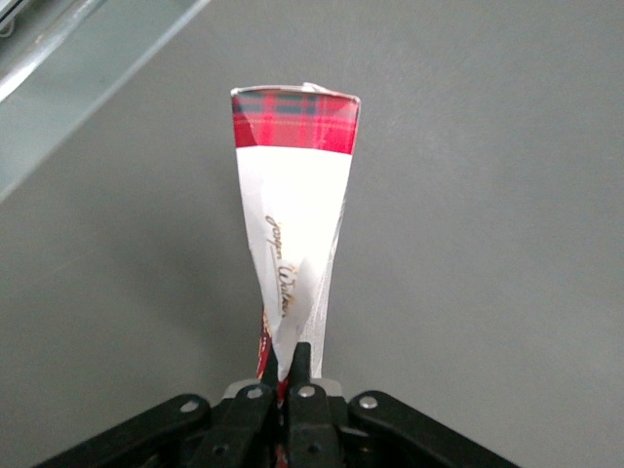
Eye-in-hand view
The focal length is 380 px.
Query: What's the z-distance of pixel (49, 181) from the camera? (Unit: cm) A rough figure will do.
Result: ~31 cm.
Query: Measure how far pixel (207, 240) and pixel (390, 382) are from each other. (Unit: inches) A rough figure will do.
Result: ~8 in.
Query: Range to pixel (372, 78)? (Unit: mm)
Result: ~292 mm.
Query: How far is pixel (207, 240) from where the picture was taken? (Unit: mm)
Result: ~318 mm.
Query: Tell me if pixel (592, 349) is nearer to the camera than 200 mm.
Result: No.
